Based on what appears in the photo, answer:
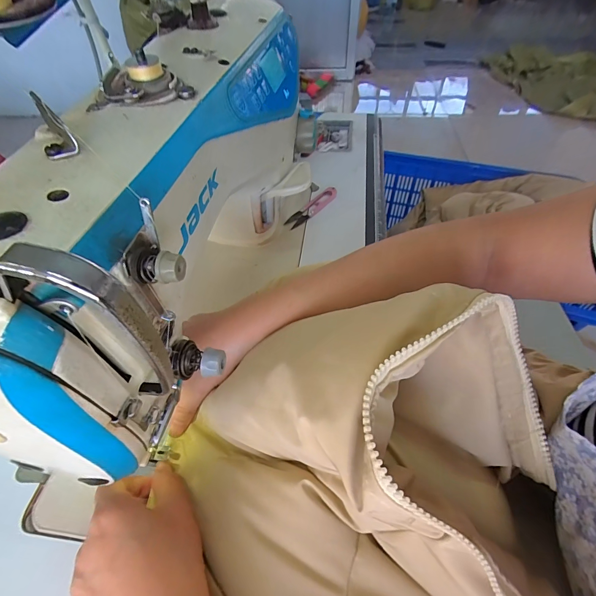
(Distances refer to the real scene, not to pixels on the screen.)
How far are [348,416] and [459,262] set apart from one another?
0.17 meters

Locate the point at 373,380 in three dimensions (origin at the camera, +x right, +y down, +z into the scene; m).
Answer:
(0.036, 0.040, 0.161)

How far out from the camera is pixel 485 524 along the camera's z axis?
0.746 ft

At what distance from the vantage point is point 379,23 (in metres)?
2.05

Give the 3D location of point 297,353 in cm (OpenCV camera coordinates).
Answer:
(0.0, 3.6, 21.4)

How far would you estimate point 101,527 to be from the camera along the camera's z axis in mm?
200

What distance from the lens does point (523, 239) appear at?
0.25 metres

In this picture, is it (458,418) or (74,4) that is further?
(74,4)

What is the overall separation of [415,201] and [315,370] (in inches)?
45.97

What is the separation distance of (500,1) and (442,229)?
2.69 m

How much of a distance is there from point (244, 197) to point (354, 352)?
0.804 feet

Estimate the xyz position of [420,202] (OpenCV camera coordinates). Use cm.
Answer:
(40.9, -31.7, 111.2)

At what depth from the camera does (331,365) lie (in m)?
0.19

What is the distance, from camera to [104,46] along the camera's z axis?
1.836 ft

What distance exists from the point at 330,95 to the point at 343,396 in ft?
7.52

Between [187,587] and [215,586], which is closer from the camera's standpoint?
[187,587]

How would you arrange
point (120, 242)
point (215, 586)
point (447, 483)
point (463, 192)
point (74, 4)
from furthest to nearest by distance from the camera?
point (463, 192)
point (74, 4)
point (447, 483)
point (215, 586)
point (120, 242)

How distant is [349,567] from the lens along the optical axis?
192mm

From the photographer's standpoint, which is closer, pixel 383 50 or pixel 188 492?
pixel 188 492

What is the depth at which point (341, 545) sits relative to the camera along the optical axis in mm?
196

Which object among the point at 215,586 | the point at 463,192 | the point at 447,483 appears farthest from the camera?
the point at 463,192

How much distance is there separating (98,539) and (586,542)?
0.953 feet

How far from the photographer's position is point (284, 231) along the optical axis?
0.46 metres
